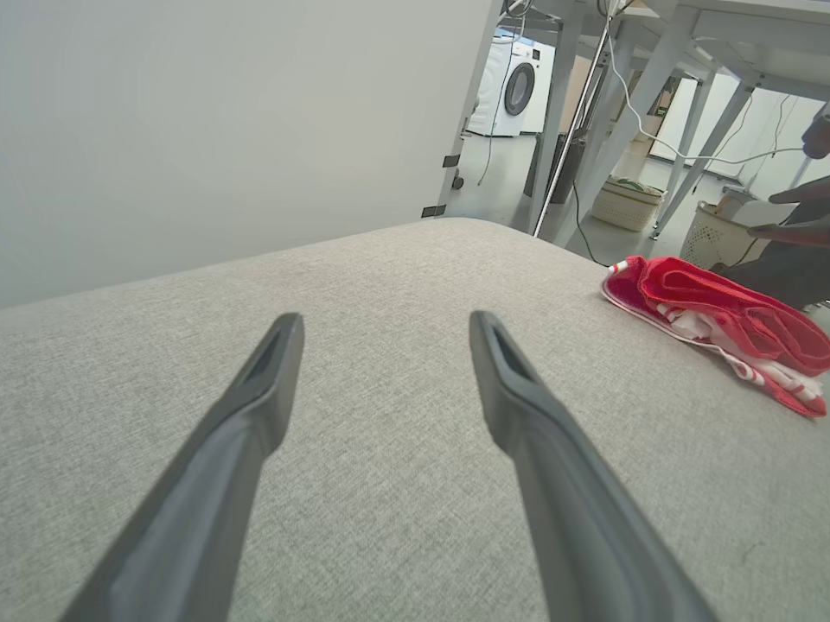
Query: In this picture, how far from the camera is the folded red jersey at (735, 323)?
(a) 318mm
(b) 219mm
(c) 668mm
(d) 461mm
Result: (a)
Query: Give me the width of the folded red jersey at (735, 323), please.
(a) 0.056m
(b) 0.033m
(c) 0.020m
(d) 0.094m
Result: (a)
